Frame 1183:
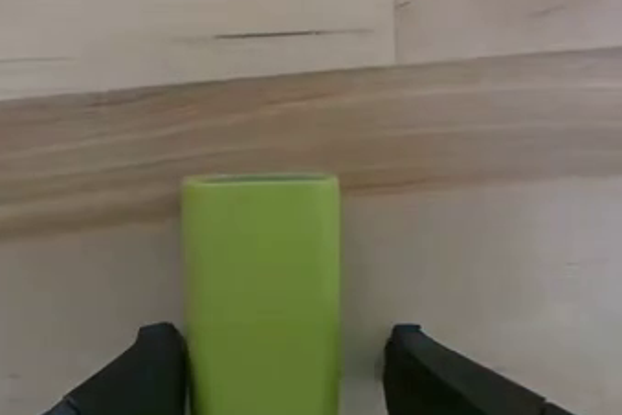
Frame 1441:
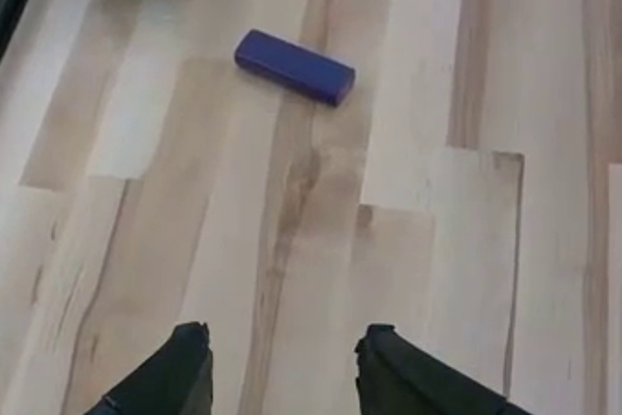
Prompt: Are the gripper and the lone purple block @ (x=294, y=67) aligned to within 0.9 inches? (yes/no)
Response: no

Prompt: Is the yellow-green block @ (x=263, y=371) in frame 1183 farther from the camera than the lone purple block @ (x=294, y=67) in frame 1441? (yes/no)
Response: no

